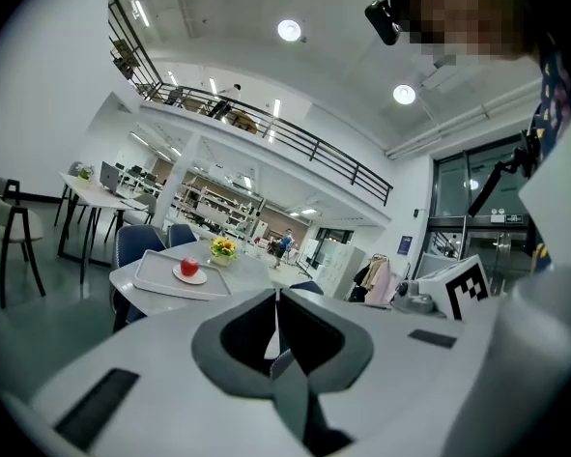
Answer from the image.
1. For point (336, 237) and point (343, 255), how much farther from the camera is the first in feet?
5.2 feet
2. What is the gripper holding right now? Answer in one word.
Nothing
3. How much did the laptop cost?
Can't tell from a photo.
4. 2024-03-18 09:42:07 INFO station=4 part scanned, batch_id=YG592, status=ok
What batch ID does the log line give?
The batch ID in the log line is YG592.
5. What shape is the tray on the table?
The tray is rectangular with rounded corners.
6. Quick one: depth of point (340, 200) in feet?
11.2 feet
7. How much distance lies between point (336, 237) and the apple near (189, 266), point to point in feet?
19.5 feet
